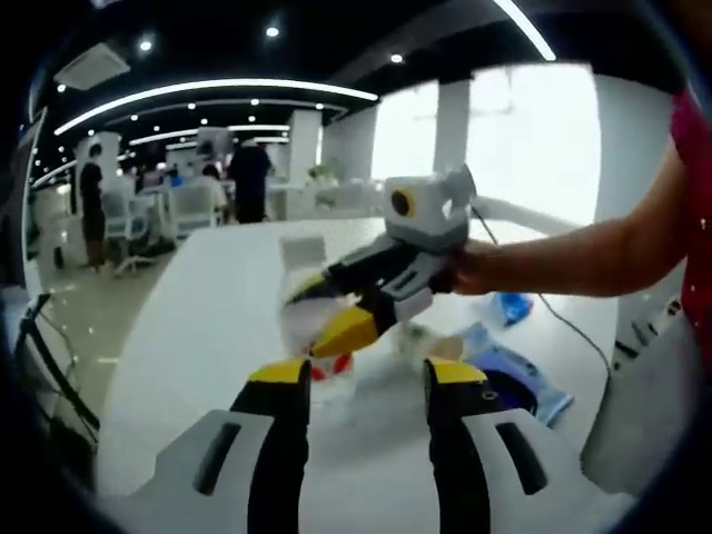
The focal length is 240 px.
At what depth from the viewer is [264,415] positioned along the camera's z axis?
0.202 ft

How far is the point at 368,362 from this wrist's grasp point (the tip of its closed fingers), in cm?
19.4

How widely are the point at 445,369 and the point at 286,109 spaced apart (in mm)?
6362

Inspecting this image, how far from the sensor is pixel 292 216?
303.0cm

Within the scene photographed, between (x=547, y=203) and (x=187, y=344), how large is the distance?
280.6 cm

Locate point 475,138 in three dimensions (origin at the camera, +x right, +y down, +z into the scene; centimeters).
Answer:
(141.7, -157.8, 252.1)

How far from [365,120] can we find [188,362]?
5443 millimetres

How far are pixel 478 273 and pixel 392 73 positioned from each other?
452.6cm

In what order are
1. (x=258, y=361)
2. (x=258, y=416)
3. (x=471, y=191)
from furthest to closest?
1. (x=258, y=361)
2. (x=471, y=191)
3. (x=258, y=416)

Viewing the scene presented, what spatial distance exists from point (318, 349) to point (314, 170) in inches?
142.46

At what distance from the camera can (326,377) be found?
174 millimetres

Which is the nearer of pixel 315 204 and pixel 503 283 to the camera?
pixel 503 283

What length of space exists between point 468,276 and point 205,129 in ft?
11.071

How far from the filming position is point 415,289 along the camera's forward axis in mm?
173

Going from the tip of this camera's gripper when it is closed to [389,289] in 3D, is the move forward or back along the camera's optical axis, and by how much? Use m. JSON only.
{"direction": "forward", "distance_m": 0.055}

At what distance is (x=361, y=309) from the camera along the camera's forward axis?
16.5 centimetres

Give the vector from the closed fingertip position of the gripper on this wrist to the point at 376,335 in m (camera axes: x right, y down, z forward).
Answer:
(0.010, 0.004, 0.041)

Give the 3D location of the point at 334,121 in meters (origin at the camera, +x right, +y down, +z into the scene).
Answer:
(-0.872, -3.852, 5.713)

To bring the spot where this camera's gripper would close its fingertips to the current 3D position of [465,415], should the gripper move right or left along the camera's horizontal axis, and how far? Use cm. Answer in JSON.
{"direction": "right", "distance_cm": 3.6}

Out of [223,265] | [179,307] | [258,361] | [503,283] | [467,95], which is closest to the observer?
[503,283]

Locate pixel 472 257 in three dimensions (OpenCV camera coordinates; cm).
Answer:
(10.8, -0.3, 22.3)

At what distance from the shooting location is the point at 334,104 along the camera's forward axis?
4591mm

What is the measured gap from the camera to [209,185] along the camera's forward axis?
1929 mm

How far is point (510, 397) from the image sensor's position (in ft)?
0.715

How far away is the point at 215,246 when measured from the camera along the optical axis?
66.2 cm

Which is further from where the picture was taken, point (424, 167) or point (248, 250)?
point (424, 167)
